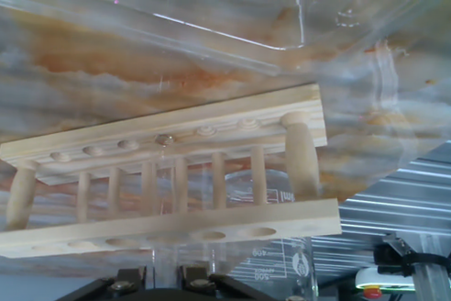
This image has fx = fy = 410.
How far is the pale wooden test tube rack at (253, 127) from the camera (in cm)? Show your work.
Physical span ≈ 21.6 cm
Edges: (8, 208), (317, 160)
Apparent span = √((317 − 8)² + (208 − 160)²) = 313 px
Depth = focal length × physical span ÷ apparent span = 410 × 21.6 ÷ 313 = 28.3 cm
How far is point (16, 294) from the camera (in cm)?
98.5
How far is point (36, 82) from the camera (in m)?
0.250
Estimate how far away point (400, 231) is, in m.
0.532
